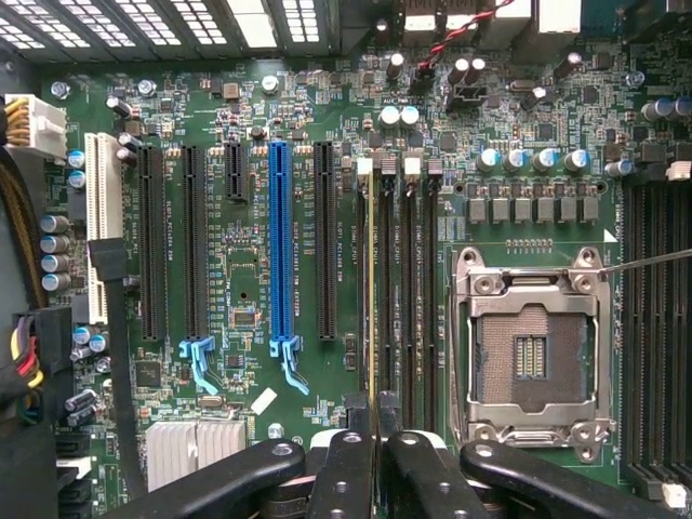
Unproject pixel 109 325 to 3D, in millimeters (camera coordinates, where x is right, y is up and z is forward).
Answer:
(-104, -27, 188)

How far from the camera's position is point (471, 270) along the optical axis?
19.8 cm

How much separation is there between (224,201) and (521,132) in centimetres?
14.4

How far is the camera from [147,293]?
19.7cm

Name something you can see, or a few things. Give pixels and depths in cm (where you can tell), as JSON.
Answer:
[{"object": "empty processor socket", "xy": [529, 363], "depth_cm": 19.8}, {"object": "ram", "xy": [371, 293]}]

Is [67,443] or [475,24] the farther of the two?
[67,443]

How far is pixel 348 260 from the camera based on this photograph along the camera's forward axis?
0.20m

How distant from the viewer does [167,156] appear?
0.661ft

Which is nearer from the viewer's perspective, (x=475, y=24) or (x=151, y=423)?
(x=475, y=24)

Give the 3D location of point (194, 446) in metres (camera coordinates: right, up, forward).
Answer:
(-0.070, -0.084, 0.196)

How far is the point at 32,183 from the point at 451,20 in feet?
0.66

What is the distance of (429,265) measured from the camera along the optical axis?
0.653 ft

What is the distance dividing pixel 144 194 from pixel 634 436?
0.26 meters

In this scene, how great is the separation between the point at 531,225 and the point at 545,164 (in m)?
0.03

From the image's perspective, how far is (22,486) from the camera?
16.4 cm

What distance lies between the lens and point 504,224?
0.653 ft

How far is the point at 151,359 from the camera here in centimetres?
20.4
